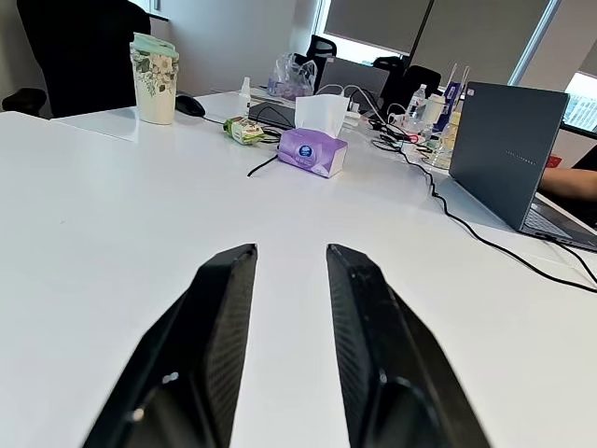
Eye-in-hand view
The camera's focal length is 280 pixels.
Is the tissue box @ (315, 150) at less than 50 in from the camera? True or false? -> True
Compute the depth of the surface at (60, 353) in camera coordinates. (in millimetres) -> About 186 mm from the camera.
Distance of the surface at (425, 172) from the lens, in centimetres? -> Estimated at 80.3 cm.
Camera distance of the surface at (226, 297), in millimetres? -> The surface at (226, 297) sits about 65 mm away.
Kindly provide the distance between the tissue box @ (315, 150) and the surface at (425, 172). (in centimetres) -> Estimated: 41.0 cm.
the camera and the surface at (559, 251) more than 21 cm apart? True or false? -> True
